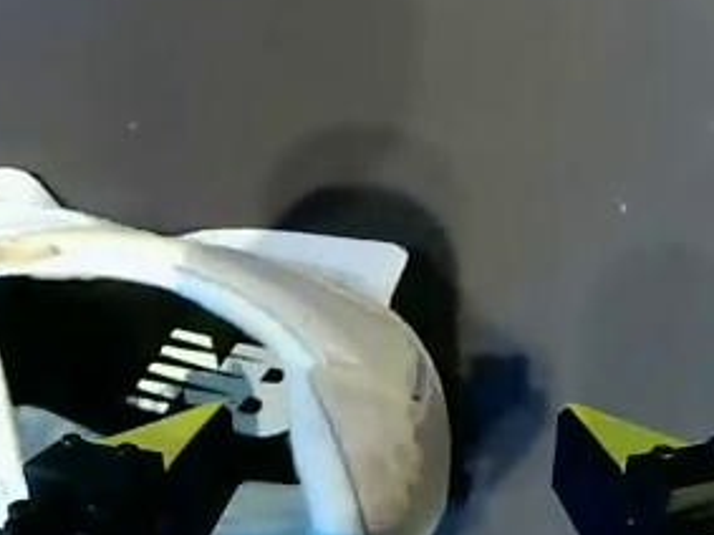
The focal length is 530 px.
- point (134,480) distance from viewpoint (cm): 7.7
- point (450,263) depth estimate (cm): 18.6
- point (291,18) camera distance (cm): 18.1
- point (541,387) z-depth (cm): 18.8
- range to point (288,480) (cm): 14.7
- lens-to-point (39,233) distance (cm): 10.5
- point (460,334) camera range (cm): 18.8
